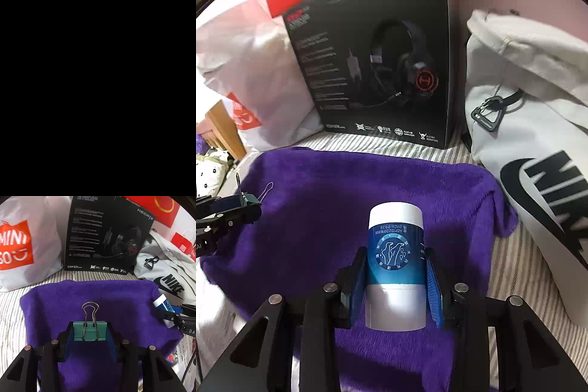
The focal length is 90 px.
Roughly how far is the purple towel seen at (x=63, y=301) from the green binder clip seen at (x=90, y=331) in the actual scene, in inches? ~3.7 inches
Less than 3 inches from the camera: is that where the green binder clip seen at (x=90, y=331) is? Answer yes or no. no
Estimate the camera's range to the black headset box seen at (x=106, y=235). Measure in inches. ~7.5 inches
